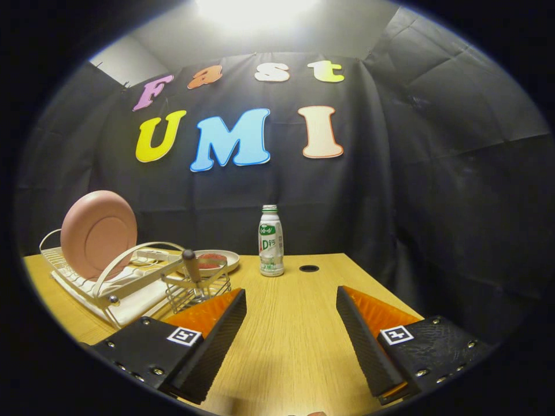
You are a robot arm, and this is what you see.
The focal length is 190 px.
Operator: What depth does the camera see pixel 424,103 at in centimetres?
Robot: 40.9
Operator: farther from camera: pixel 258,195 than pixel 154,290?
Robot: yes
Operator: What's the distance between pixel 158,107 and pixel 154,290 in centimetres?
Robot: 111.0
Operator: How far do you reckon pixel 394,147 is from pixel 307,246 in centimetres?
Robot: 58.8
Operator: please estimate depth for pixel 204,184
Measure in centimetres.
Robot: 74.1
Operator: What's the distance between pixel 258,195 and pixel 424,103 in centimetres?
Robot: 75.5
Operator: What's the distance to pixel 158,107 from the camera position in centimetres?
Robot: 79.6
